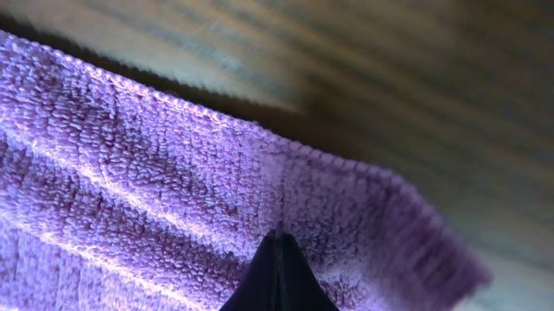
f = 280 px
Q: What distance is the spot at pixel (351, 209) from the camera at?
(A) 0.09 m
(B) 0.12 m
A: A
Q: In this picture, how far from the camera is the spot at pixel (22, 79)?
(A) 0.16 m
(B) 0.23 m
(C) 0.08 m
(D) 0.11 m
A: C
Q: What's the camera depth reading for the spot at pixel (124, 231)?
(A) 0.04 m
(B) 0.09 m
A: B
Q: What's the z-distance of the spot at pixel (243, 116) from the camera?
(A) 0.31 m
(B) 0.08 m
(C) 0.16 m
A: B
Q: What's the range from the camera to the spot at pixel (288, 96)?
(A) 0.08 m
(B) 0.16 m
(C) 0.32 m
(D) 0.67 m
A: A
